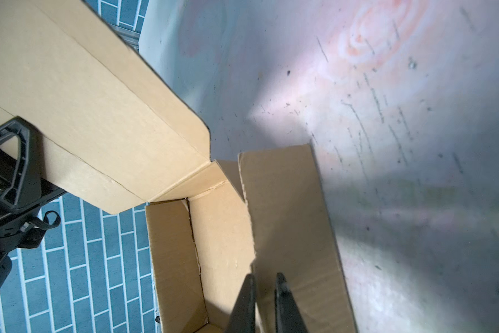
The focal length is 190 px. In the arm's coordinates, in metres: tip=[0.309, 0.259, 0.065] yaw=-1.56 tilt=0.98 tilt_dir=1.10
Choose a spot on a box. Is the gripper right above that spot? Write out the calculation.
Box: pixel (126, 140)
Where the gripper would land: (262, 282)
Gap right in the image ≈ -0.111 m
Gap up in the image ≈ 0.072 m
Image right, in the arm's axes = (cos(yaw), sin(yaw)) = (cos(-1.56), sin(-1.56)) = (0.011, -1.000)
Image up, in the arm's axes = (-sin(yaw), cos(yaw)) = (1.000, 0.011)
Move = gap right × image right + gap up × image up = -0.111 × (0.011, -1.000) + 0.072 × (1.000, 0.011) = (0.071, 0.112) m
Target = tip + move = (0.309, 0.259) + (0.071, 0.112) = (0.380, 0.371) m
Distance to move = √(0.071² + 0.112²) = 0.133 m
Lined up (within 0.02 m)? 0.133 ≥ 0.02, so no
